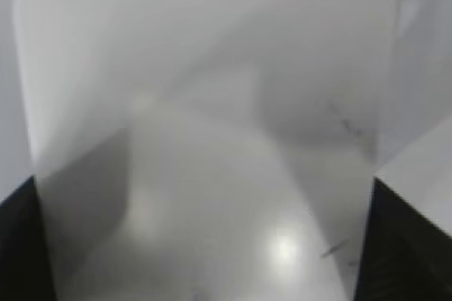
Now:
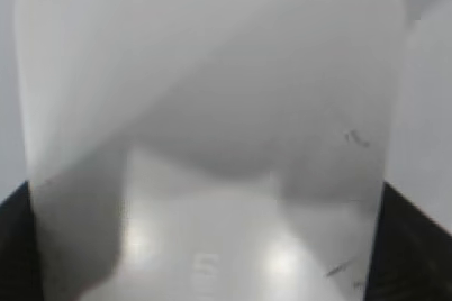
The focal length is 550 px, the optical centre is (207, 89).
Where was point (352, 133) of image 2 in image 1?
moved
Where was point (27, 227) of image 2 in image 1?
on the gripper
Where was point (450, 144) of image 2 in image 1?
out of view
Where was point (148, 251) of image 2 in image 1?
moved
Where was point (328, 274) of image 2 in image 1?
moved
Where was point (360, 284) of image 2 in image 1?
moved
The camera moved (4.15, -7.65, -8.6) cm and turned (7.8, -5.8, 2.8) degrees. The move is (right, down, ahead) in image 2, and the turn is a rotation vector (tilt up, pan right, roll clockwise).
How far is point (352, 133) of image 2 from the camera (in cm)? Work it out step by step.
Same point in image 1: it moved, so can't triangulate
Depth by eye ≈ 9.2 cm
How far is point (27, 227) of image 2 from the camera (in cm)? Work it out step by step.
Same point in image 1: it moves with the camera, so can't triangulate
Depth by eye ≈ 9.6 cm
